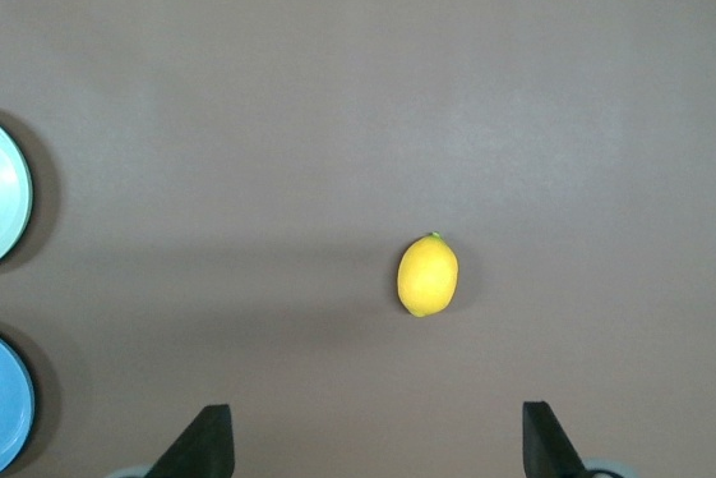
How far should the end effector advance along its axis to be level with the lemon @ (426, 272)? I'd say 0.350 m.
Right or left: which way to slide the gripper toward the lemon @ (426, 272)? Right, as far as I can tell.
